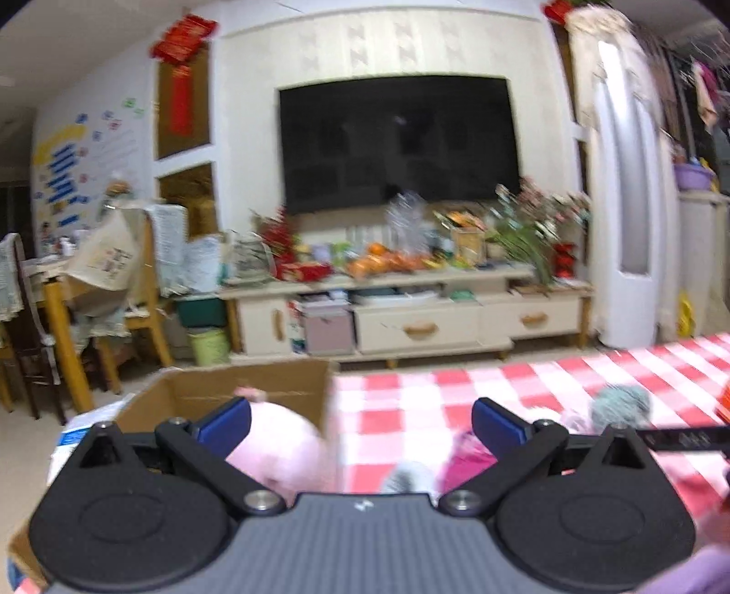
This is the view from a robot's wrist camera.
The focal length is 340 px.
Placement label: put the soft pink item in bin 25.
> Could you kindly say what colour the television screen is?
The television screen is black.
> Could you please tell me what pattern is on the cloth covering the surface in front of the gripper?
It has a checkered pattern of red or pink and white.
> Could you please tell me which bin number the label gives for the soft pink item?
Bin 25.
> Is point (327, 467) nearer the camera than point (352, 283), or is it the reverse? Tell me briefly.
Point (327, 467) is closer.
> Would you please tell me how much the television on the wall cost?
I'm sorry, but the photo doesn't show what the television cost, so I can't tell.
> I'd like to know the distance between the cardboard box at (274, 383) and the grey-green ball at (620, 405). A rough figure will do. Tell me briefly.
Straight line: 32 cm.
